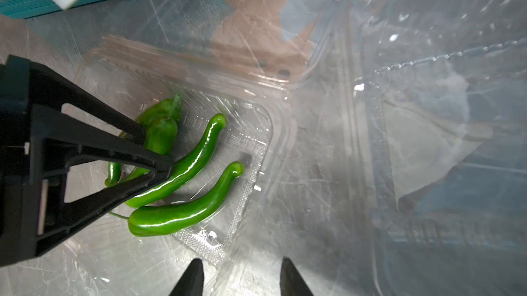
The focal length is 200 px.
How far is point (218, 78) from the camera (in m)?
0.18
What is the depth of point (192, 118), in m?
0.18
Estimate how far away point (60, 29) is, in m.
0.28
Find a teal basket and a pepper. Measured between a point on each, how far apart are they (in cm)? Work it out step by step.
Teal basket: pixel (25, 2), depth ≈ 26.8 cm
Pepper: pixel (150, 221), depth ≈ 15.9 cm
Difference in the image plane ≈ 31.8 cm
Depth difference = 26.8 − 15.9 = 10.9 cm
Straight-line distance = √(difference in the image plane² + depth difference²) = √(31.8² + 10.9²) = 33.6 cm
